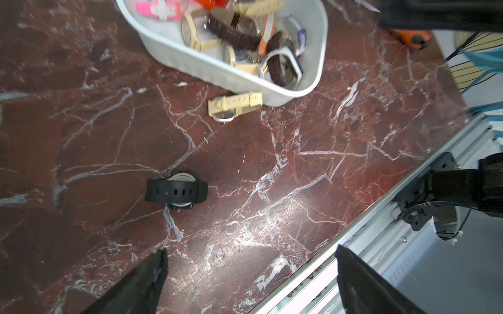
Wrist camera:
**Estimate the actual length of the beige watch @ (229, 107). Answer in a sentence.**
Taking its longest dimension, the beige watch @ (229, 107) measures about 7.5 cm.

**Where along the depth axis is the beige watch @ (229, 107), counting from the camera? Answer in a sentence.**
From where the picture was taken, the beige watch @ (229, 107) is about 22.6 cm away.

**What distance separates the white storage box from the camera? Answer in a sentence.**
The depth of the white storage box is 20.4 cm.

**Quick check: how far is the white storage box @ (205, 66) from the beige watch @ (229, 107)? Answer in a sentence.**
The real-world distance between the white storage box @ (205, 66) and the beige watch @ (229, 107) is approximately 5.2 cm.

